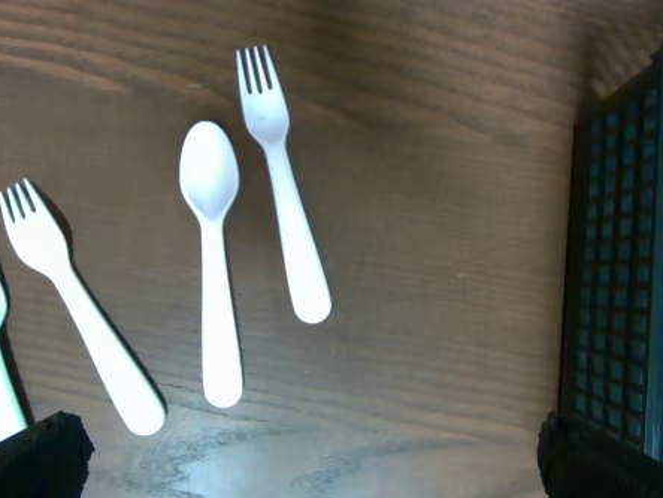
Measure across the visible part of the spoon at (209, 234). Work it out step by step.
True size ≈ 16.1 cm
Edges: (207, 121), (214, 404)
Size in the image = √((214 − 207)² + (404 − 121)²) = 283 px
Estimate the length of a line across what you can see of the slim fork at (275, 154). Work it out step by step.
True size ≈ 16.4 cm
Edges: (250, 50), (317, 321)
Size in the image = √((317 − 250)² + (321 − 50)²) = 279 px
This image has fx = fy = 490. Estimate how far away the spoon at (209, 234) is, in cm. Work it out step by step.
Depth = focal length × true size / size in the image = 490 × 16.1 / 283 = 27.9 cm
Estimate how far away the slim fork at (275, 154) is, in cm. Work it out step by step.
Depth = focal length × true size / size in the image = 490 × 16.4 / 279 = 28.8 cm
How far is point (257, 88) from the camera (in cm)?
28.1
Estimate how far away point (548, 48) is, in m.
0.301
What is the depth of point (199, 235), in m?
0.281
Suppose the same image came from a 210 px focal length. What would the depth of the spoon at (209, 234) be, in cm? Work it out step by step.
Depth = focal length × true size / size in the image = 210 × 16.1 / 283 = 11.9 cm
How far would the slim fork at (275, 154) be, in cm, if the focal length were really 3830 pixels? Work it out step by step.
Depth = focal length × true size / size in the image = 3830 × 16.4 / 279 = 225.1 cm
